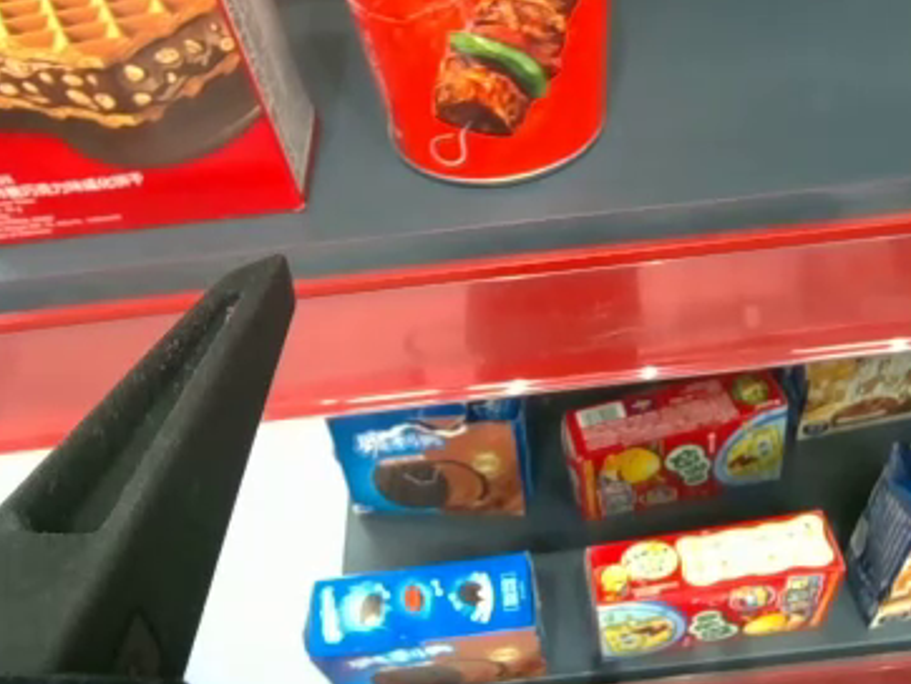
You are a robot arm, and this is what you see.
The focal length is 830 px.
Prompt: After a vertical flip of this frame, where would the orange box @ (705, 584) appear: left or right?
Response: Right

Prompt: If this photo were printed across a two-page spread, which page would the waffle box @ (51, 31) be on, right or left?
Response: Left

